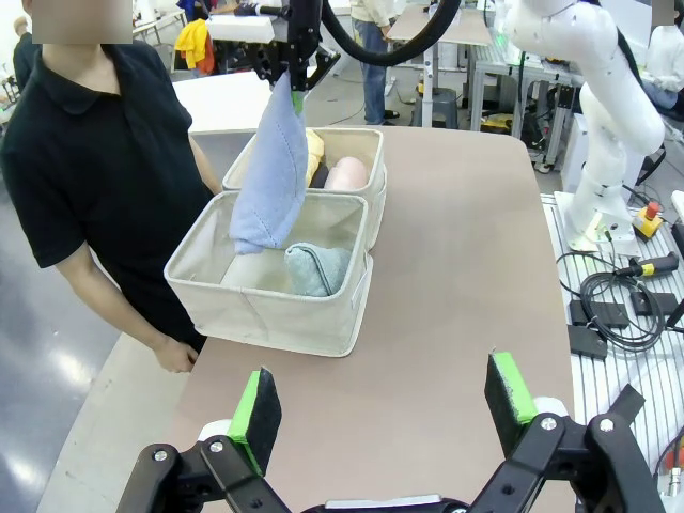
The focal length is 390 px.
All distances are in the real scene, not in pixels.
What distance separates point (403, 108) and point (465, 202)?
2.54 meters

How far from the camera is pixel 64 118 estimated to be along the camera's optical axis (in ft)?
1.48

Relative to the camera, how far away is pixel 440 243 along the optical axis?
72.5 cm

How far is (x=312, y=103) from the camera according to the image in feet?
11.13

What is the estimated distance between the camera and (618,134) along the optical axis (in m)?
0.69

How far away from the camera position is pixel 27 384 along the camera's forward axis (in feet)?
4.99

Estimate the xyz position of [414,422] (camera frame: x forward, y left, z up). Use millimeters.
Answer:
(496, -103, -223)

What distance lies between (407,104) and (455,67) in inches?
26.36

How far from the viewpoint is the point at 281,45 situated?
41.7cm

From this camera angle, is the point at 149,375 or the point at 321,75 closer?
the point at 321,75

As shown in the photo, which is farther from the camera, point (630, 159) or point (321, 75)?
point (630, 159)

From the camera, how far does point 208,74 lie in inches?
135.52

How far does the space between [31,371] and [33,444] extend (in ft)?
1.49

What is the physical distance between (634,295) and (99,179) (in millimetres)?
1133

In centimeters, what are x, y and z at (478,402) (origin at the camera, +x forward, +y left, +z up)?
(50.2, -19.7, -20.1)

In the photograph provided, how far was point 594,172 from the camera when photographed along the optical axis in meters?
0.78

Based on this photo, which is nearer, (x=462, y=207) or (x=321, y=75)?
(x=321, y=75)
